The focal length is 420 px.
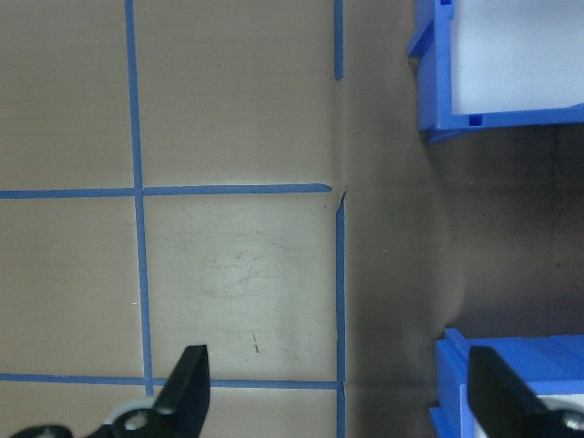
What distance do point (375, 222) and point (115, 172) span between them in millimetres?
312

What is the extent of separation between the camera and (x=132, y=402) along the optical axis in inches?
20.84

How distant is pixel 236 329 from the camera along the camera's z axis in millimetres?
508

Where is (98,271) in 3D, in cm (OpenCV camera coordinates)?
(-24.2, 6.4, 51.6)

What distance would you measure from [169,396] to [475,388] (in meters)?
0.093

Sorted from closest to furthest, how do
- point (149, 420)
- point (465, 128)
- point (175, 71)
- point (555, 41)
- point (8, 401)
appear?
point (149, 420) → point (465, 128) → point (555, 41) → point (175, 71) → point (8, 401)

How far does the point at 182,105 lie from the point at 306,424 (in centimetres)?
40.8

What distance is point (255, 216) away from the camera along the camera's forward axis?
0.494 meters

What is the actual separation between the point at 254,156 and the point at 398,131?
0.165 meters

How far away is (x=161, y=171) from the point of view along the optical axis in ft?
1.635

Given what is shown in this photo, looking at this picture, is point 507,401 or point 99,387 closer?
point 507,401

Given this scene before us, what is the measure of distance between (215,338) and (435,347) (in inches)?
10.23

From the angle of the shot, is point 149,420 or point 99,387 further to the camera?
point 99,387

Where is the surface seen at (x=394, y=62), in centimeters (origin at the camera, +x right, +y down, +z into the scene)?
(10.9, -17.3, 46.5)

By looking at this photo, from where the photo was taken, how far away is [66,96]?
500 mm

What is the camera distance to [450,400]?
17.15 inches

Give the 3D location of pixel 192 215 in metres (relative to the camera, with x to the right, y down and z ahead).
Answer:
(-0.123, -0.004, 0.500)

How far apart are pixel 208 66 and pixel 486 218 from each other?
359 mm

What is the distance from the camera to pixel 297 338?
50.3cm

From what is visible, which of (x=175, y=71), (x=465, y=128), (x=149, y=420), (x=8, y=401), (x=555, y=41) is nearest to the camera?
(x=149, y=420)

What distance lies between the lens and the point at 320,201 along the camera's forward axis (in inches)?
19.11

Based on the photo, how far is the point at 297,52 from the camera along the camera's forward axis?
0.472 m

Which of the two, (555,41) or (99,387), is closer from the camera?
(555,41)
